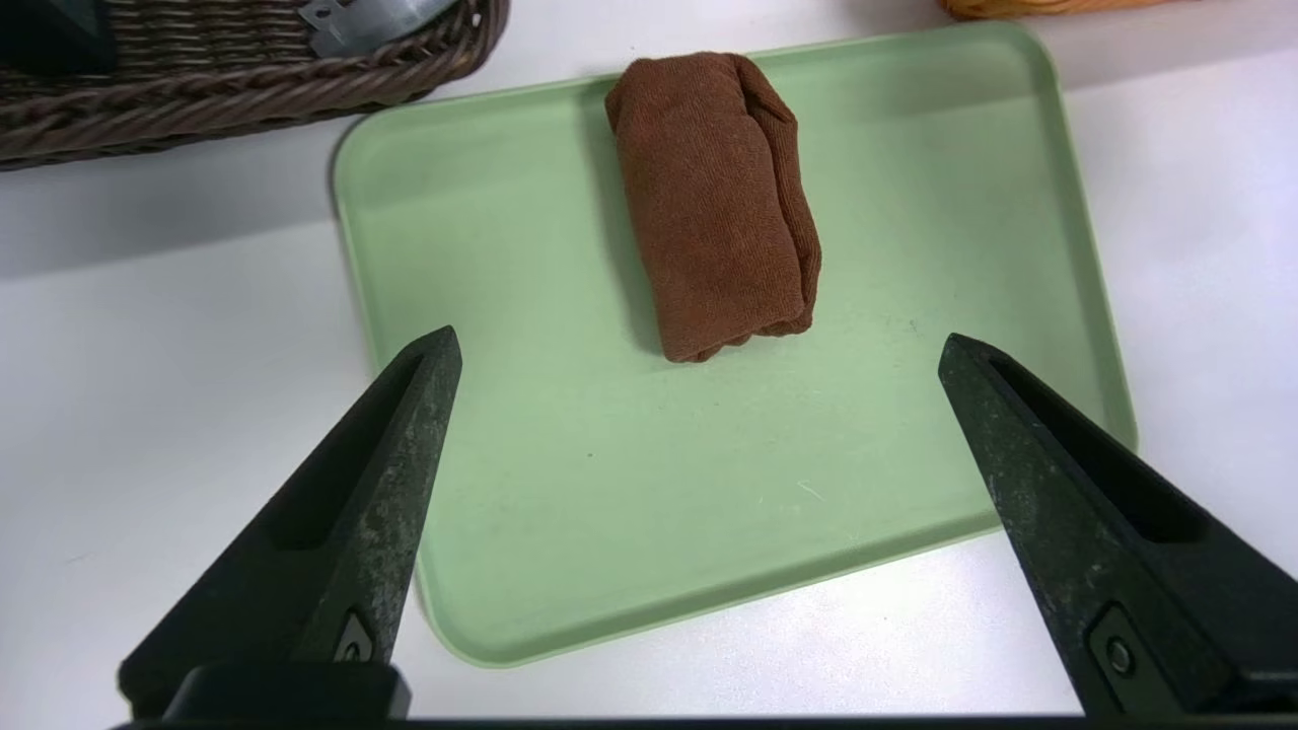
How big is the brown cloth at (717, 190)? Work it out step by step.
Real size ~ 12.6 cm
Endpoints: (687, 56), (751, 335)
Apparent size = sqrt((751 - 687)**2 + (335 - 56)**2) = 286 px
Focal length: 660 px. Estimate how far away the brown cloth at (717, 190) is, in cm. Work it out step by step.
Depth = focal length * real size / apparent size = 660 * 12.6 / 286 = 29.1 cm
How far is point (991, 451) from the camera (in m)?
0.10
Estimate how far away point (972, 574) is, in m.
0.35
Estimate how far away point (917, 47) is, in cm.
35.6
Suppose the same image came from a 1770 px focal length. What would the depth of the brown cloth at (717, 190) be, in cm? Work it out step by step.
Depth = focal length * real size / apparent size = 1770 * 12.6 / 286 = 78.0 cm
